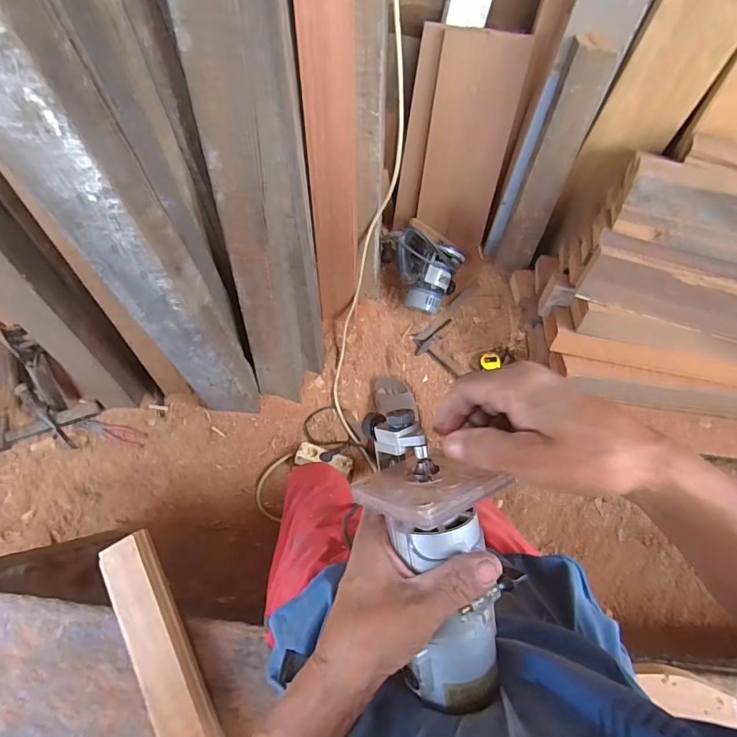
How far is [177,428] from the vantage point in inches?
50.74

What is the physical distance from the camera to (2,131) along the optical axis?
1.983ft

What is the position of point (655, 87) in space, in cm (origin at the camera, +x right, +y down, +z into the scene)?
(64.9, -63.5, 98.7)

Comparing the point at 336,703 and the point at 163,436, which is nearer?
the point at 336,703

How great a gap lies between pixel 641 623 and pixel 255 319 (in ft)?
4.083

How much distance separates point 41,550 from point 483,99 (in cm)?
148.8

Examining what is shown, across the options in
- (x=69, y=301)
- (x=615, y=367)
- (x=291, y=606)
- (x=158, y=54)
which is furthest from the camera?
(x=615, y=367)

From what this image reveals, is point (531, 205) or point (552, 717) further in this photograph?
point (531, 205)

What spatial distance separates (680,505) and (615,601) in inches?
44.64

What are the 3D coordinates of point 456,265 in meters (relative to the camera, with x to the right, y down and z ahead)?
(0.262, -0.309, 1.305)

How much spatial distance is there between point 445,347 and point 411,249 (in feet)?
1.039

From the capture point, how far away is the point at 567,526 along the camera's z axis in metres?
1.203

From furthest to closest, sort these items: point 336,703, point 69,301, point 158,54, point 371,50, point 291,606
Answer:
point 69,301
point 371,50
point 158,54
point 291,606
point 336,703

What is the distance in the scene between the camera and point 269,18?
0.759m

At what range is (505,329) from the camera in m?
1.343

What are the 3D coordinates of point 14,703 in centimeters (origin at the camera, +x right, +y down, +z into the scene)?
(-46.7, 44.1, 57.5)

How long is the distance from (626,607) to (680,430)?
48.1cm

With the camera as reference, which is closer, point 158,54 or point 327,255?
point 158,54

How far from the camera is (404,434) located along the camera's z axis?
1.045 feet

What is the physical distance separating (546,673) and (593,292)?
92.1 cm

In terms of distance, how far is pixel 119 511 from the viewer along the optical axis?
3.912 ft

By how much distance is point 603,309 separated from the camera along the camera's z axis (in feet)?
3.421

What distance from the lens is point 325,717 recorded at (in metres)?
0.274
